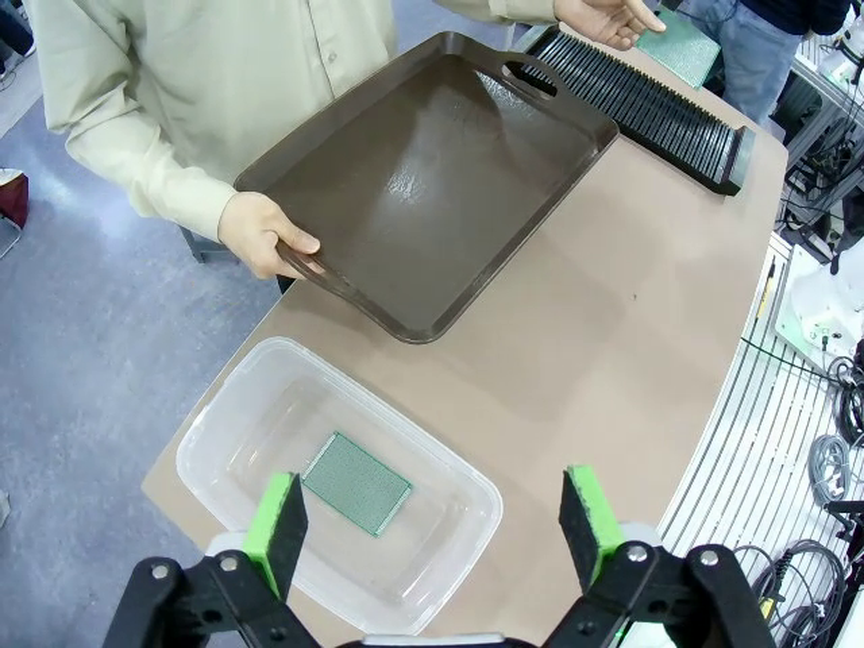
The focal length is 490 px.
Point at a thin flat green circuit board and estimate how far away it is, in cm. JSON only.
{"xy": [358, 485], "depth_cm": 56.7}
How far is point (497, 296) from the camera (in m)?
0.655
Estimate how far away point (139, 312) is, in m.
1.536
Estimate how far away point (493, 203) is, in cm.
53.0
